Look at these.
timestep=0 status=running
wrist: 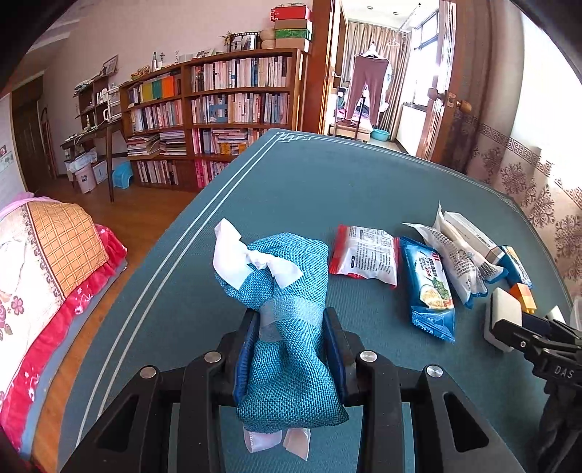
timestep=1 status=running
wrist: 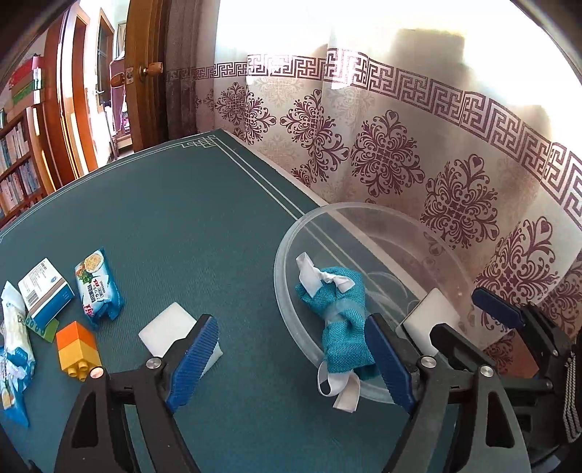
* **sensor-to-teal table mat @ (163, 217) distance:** 25.4 centimeters
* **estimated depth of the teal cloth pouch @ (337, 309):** 14.9 centimeters
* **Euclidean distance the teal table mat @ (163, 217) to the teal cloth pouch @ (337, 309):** 24.0 centimeters
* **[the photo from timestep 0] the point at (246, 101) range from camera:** 116.3 centimeters
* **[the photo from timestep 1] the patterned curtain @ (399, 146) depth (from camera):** 27.0 centimeters
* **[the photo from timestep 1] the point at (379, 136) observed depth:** 28.3 centimeters
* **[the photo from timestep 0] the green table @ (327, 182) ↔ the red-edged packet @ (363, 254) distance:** 17.7 centimeters
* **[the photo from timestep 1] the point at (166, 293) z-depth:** 18.7 centimeters
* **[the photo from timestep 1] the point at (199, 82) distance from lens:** 59.0 centimeters
